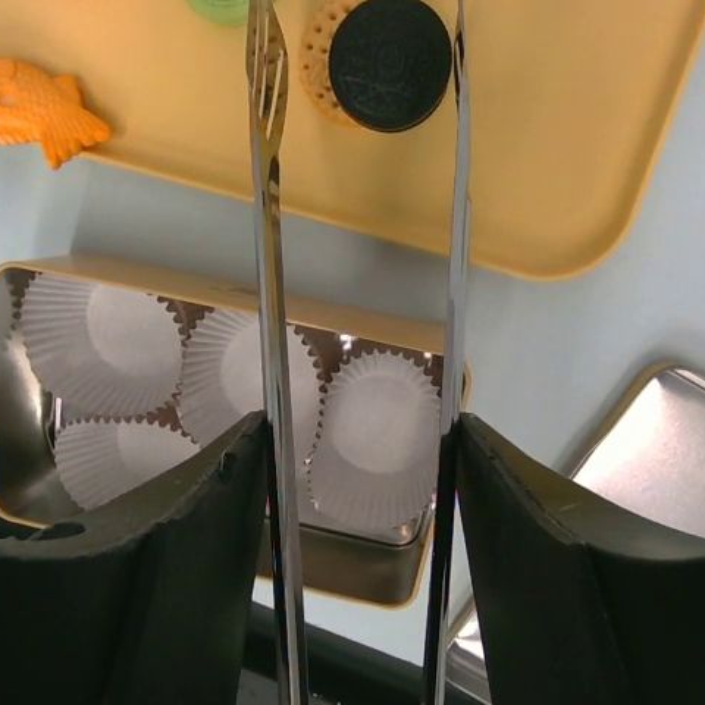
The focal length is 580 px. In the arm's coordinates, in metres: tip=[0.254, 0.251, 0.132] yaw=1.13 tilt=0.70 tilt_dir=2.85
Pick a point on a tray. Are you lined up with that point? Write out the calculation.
Tray: pixel (576, 81)
Spot straight below the gripper: (390, 357)
Offset right in the image: about 0.071 m
Offset up in the image: about 0.107 m
Image right, in the arm's axes = (cos(yaw), sin(yaw)) = (cos(1.13), sin(1.13)) = (0.427, 0.904)
Image up, in the arm's axes = (-sin(yaw), cos(yaw)) = (-0.904, 0.427)
Move = offset right * image right + offset up * image up = 0.071 * (0.427, 0.904) + 0.107 * (-0.904, 0.427) = (-0.066, 0.110) m
New position = tip + move = (0.254, 0.251) + (-0.066, 0.110) = (0.188, 0.361) m
Length of the move = sqrt((-0.066)^2 + 0.110^2) = 0.128 m
Lined up (within 0.02 m)? 0.128 >= 0.02, so no
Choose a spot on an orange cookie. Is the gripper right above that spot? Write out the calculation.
Orange cookie: pixel (9, 99)
Spot straight below the gripper: (390, 357)
Offset right in the image: about -0.152 m
Offset up in the image: about 0.102 m
Image right, in the arm's axes = (cos(yaw), sin(yaw)) = (cos(1.13), sin(1.13)) = (0.427, 0.904)
Image up, in the arm's axes = (-sin(yaw), cos(yaw)) = (-0.904, 0.427)
Move = offset right * image right + offset up * image up = -0.152 * (0.427, 0.904) + 0.102 * (-0.904, 0.427) = (-0.157, -0.094) m
New position = tip + move = (0.254, 0.251) + (-0.157, -0.094) = (0.097, 0.157) m
Length of the move = sqrt((-0.157)^2 + (-0.094)^2) = 0.183 m
Lined up (within 0.02 m)? 0.183 >= 0.02, so no
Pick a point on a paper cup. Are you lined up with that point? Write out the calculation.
Paper cup: pixel (375, 463)
Spot straight below the gripper: (390, 357)
Offset right in the image: about -0.007 m
Offset up in the image: about -0.052 m
Image right, in the arm's axes = (cos(yaw), sin(yaw)) = (cos(1.13), sin(1.13)) = (0.427, 0.904)
Image up, in the arm's axes = (-sin(yaw), cos(yaw)) = (-0.904, 0.427)
Move = offset right * image right + offset up * image up = -0.007 * (0.427, 0.904) + (-0.052) * (-0.904, 0.427) = (0.044, -0.029) m
New position = tip + move = (0.254, 0.251) + (0.044, -0.029) = (0.298, 0.222) m
Length of the move = sqrt(0.044^2 + (-0.029)^2) = 0.053 m
Lined up (within 0.02 m)? 0.053 >= 0.02, so no
